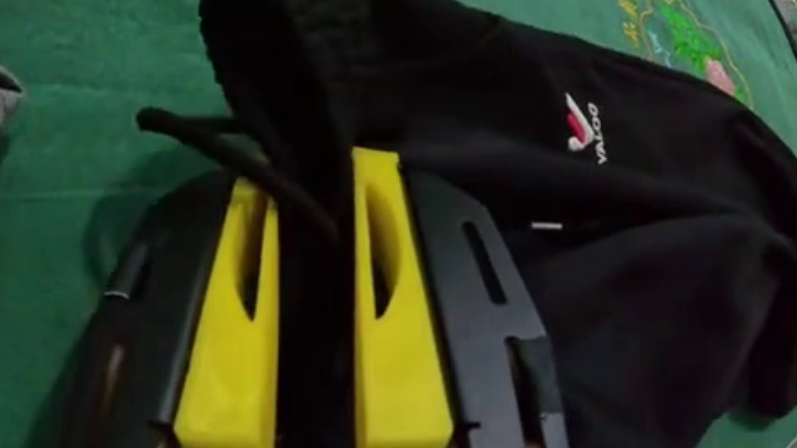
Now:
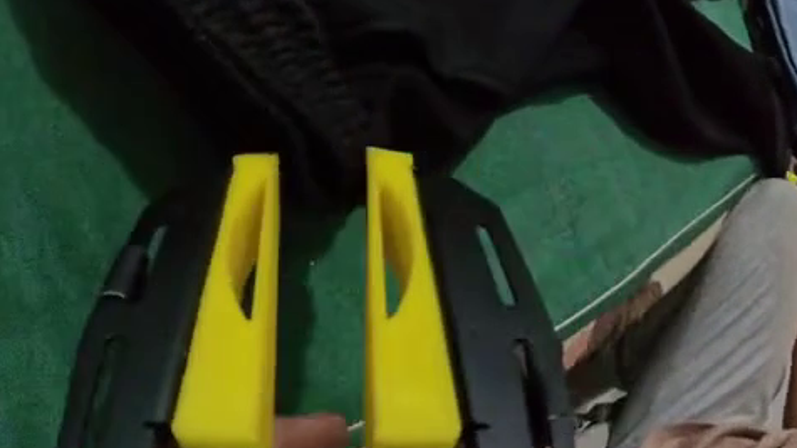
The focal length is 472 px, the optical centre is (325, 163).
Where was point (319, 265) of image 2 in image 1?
out of view
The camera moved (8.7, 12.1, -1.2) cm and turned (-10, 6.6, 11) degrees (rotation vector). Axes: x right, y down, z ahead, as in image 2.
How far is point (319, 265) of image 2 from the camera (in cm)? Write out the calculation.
Match in image 1: out of view, so can't triangulate
Depth ≈ 26.4 cm
